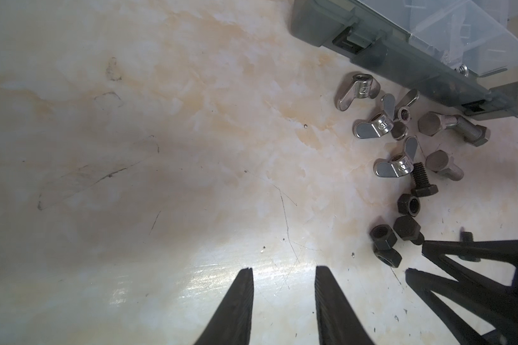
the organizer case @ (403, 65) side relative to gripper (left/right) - right
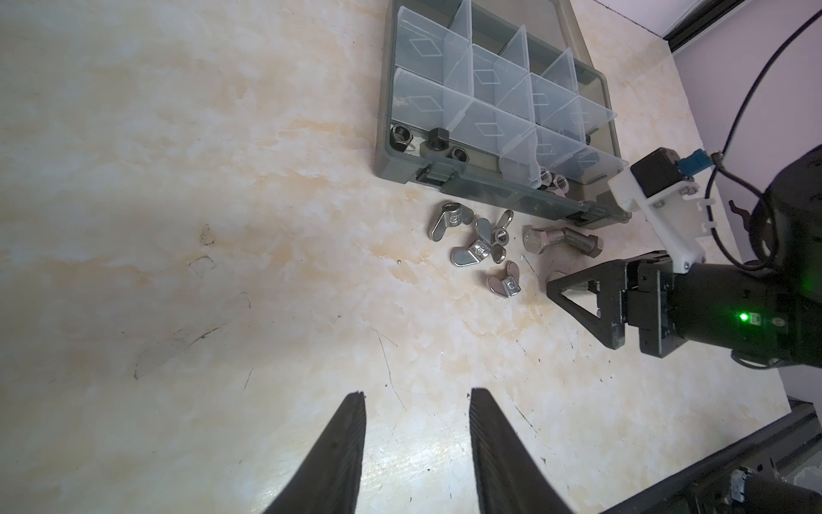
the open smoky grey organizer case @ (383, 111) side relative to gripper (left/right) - left
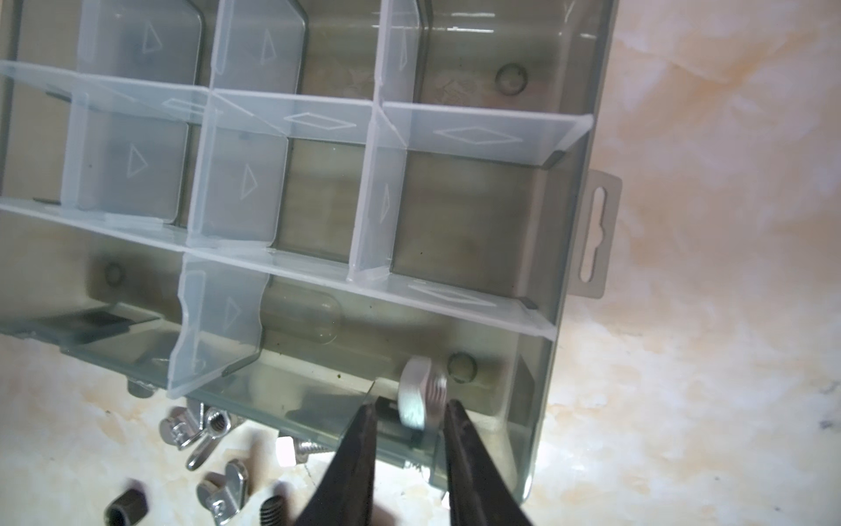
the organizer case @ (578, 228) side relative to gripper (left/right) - right
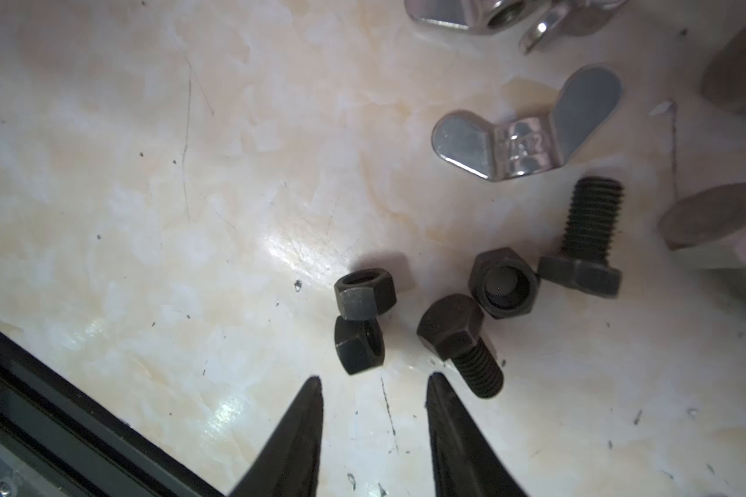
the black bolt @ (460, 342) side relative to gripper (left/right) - right
